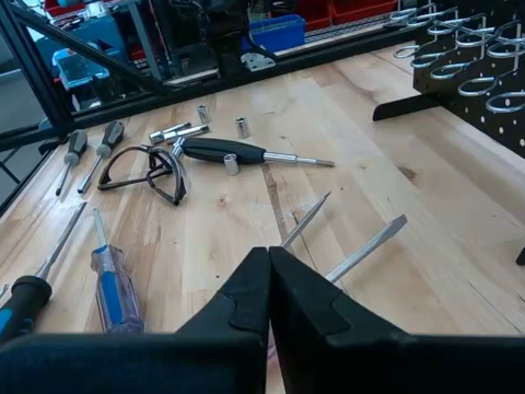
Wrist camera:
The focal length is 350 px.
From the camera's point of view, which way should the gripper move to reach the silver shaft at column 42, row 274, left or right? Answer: left
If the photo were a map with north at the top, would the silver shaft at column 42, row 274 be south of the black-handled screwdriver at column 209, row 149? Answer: yes
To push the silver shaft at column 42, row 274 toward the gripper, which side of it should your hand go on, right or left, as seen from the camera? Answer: left
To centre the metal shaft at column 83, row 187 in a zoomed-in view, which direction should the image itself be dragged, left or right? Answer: right
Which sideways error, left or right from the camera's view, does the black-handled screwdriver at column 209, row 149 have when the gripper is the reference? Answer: left
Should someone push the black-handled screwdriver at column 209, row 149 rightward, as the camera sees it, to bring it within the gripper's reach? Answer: yes
